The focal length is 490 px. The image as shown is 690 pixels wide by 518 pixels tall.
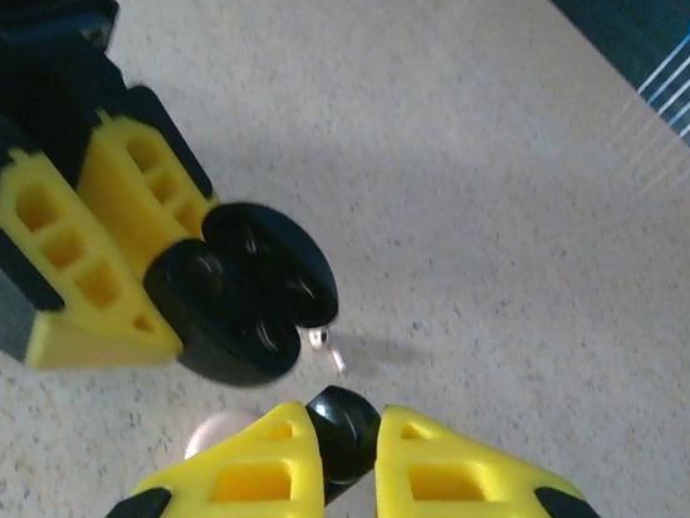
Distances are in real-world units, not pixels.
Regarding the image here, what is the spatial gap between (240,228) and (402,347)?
7.66 inches

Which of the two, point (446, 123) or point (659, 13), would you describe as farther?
point (659, 13)

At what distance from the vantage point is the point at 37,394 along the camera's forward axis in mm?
238

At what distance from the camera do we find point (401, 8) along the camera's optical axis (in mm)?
545

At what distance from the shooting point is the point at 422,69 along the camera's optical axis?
1.594 feet

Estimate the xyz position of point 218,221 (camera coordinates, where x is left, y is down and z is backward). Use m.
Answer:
(0.035, -0.010, -0.135)

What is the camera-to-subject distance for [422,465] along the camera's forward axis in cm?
7.0

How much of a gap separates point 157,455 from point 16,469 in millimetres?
60

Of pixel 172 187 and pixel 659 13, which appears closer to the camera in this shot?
pixel 172 187

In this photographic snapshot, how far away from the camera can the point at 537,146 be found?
464mm

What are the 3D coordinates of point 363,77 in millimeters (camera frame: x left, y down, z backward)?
(-17, -168, -453)

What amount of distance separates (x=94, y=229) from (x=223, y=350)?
0.04 metres

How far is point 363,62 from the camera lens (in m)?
0.47

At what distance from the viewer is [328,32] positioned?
1.580 feet

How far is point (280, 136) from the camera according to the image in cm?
38.2

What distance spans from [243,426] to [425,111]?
0.33 m

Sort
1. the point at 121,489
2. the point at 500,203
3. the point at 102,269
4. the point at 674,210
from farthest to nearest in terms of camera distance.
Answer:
the point at 674,210 → the point at 500,203 → the point at 121,489 → the point at 102,269

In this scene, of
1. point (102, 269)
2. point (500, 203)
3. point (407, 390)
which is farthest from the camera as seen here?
point (500, 203)

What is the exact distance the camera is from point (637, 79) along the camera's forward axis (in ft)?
1.91

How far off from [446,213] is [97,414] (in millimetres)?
270

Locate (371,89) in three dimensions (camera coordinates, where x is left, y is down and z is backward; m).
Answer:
(-0.024, -0.154, -0.445)

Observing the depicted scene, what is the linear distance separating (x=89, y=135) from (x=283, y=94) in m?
0.30

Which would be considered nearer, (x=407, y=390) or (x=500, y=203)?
(x=407, y=390)
